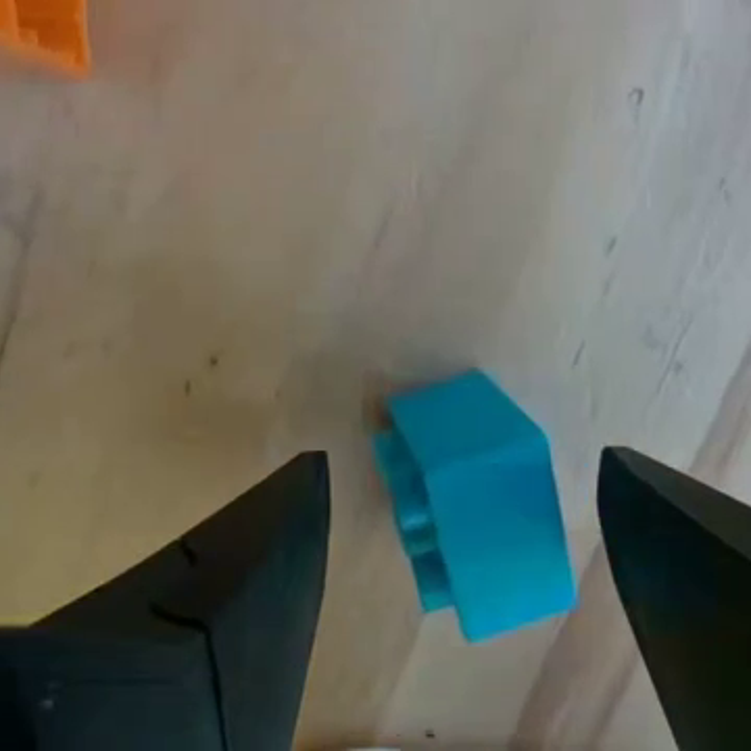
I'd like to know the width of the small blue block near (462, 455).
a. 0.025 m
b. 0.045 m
a
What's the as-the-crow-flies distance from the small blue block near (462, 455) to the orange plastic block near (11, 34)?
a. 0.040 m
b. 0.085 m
b
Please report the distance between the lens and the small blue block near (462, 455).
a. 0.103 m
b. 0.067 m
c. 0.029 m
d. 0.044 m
a
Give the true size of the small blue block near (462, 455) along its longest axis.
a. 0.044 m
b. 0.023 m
a
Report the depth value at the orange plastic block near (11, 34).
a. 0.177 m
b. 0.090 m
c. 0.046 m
b
